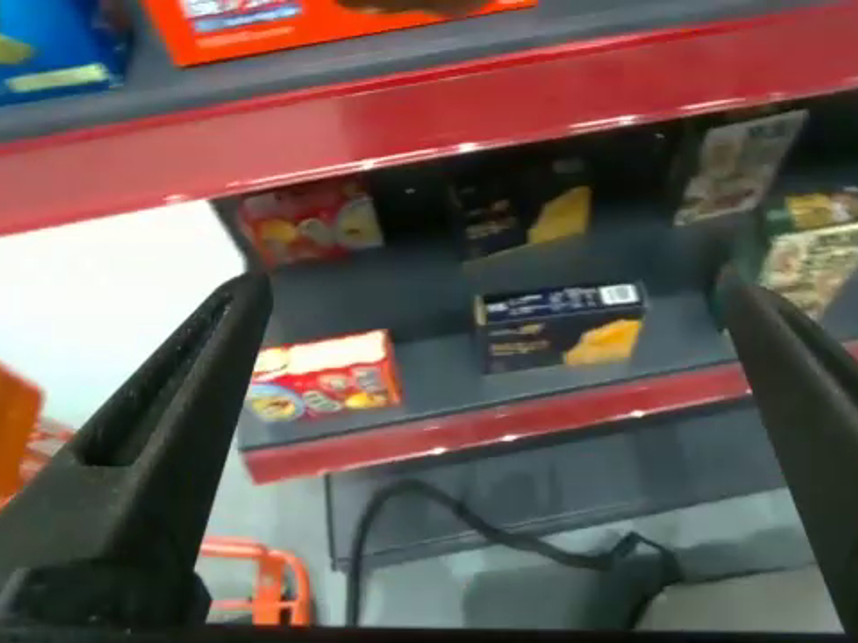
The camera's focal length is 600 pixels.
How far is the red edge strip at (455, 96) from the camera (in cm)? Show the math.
True size ≈ 3.7 cm
Endpoints: (451, 67), (465, 150)
Apparent size = √((465 − 451)² + (150 − 67)²) = 84 px
Depth = focal length × true size / apparent size = 600 × 3.7 / 84 = 26.4 cm
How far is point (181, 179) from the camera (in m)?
0.271
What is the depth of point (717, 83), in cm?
27.8
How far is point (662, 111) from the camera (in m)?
0.283
